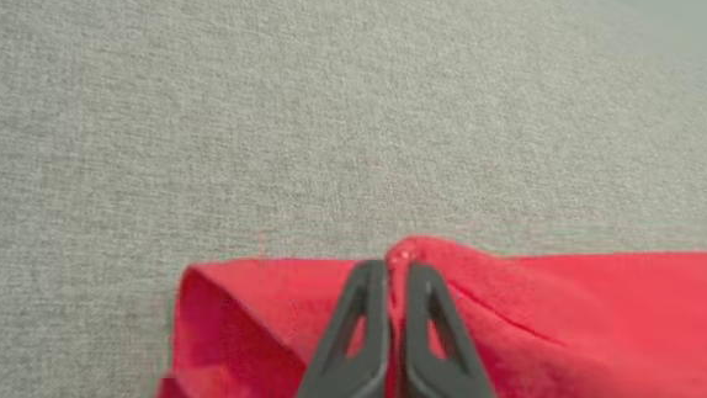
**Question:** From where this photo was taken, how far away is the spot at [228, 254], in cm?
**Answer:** 16.6cm

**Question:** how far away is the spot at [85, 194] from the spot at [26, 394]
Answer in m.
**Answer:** 0.053m

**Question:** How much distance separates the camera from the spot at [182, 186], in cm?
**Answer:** 17.2cm

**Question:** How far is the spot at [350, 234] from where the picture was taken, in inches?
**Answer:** 7.5in

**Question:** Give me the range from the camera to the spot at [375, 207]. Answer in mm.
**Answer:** 200mm

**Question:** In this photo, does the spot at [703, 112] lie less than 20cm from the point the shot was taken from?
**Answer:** No

